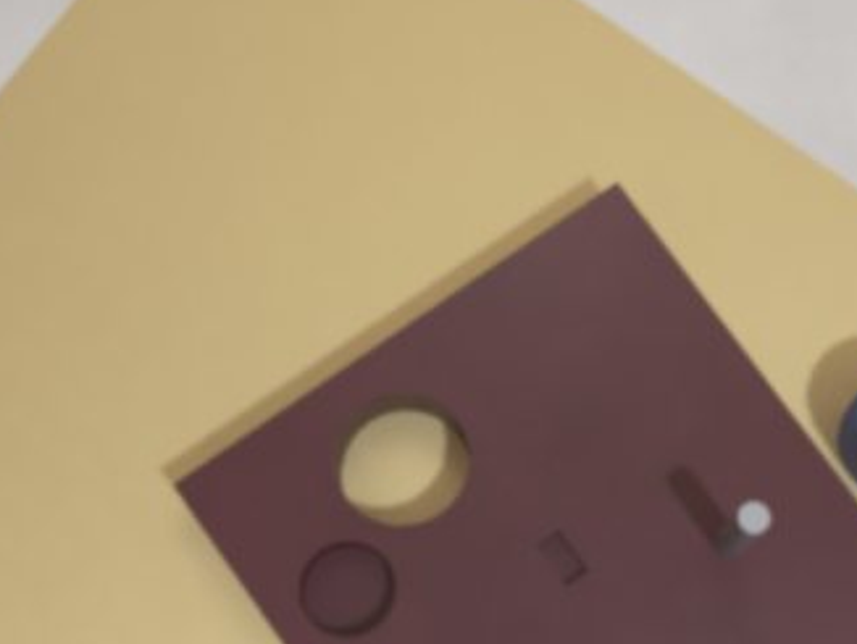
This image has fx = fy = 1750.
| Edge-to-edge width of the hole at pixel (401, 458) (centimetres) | 4.9 |
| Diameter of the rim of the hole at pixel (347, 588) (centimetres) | 3.4 |
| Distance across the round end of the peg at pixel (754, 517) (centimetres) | 1.0 |
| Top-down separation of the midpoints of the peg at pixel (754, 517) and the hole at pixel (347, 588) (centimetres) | 13.7 |
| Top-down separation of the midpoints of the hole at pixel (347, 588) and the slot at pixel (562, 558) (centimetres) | 7.7 |
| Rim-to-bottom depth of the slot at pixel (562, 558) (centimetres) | 0.6 |
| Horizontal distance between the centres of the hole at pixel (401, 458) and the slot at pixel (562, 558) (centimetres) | 6.8 |
